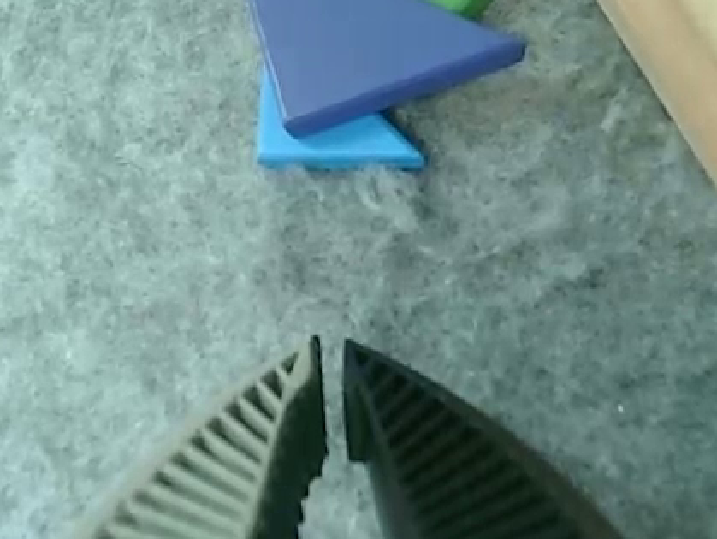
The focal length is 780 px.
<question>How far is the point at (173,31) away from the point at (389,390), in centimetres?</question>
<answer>10.0 centimeters</answer>
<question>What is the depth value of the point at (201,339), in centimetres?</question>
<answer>16.0 centimeters</answer>
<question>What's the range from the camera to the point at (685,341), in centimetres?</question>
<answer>14.0 centimeters</answer>
